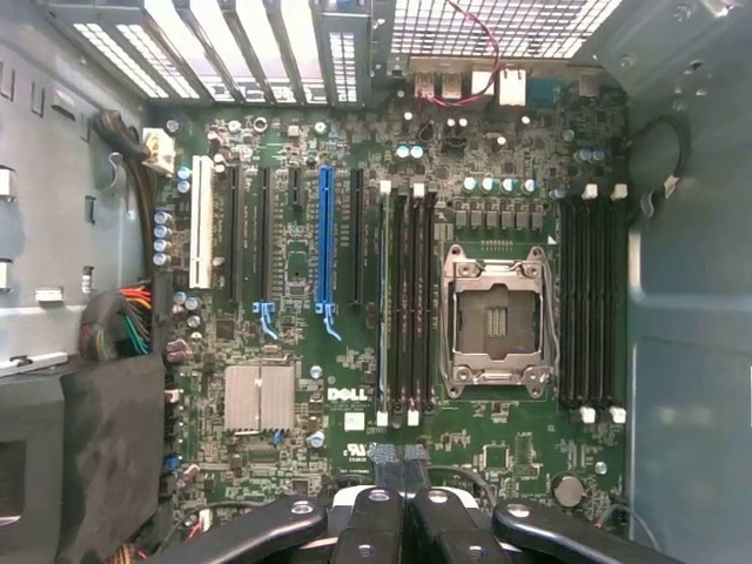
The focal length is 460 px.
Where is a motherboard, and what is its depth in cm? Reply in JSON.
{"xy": [367, 257], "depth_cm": 31.6}
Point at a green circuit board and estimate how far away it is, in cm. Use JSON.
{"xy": [515, 437], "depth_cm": 31.6}
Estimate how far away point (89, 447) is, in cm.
21.1
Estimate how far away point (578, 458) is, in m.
0.317
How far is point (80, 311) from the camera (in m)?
0.244
